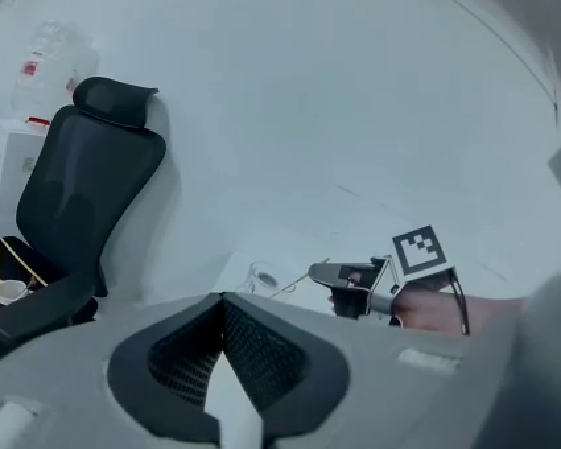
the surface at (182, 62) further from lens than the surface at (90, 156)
yes
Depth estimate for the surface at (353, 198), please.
0.629 metres
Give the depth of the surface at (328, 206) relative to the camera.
0.631 metres
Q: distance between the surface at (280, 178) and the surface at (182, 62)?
0.554 metres
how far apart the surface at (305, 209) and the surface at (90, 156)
0.726 metres
